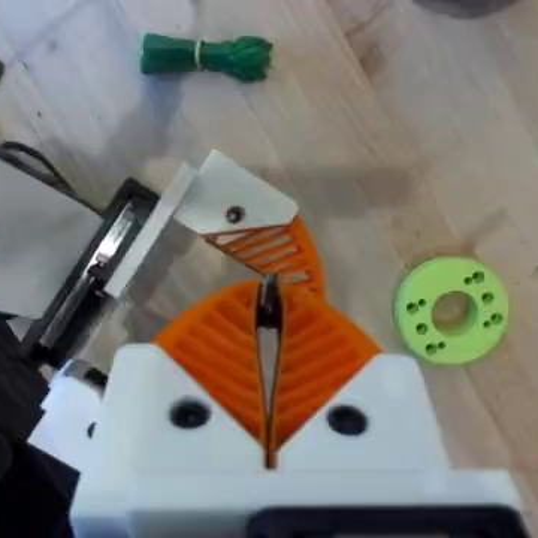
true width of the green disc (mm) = 90
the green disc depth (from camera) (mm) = 442
